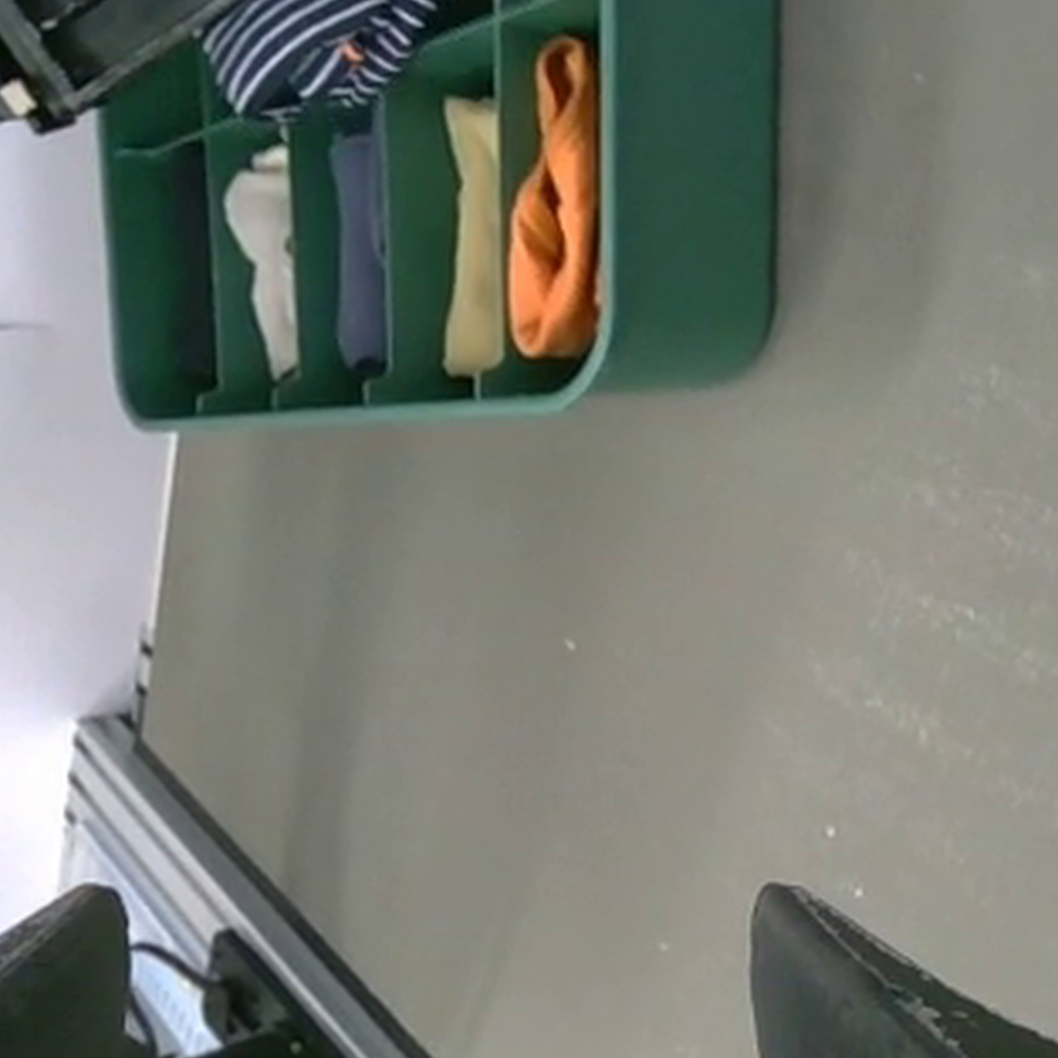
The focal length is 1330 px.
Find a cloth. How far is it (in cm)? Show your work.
Pixel: (559, 201)
Endpoints: (551, 356), (558, 39)
Span in pixels = sqrt((558 - 551)^2 + (356 - 39)^2) = 317 px
Actual span: about 9.5 cm
Distance from the camera = focal length * actual span / span in pixels = 1330 * 9.5 / 317 = 39.9 cm
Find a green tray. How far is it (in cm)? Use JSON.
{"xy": [681, 21], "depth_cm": 36.4}
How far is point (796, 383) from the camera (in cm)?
41.7
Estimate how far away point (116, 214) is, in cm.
57.3
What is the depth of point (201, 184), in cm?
57.9
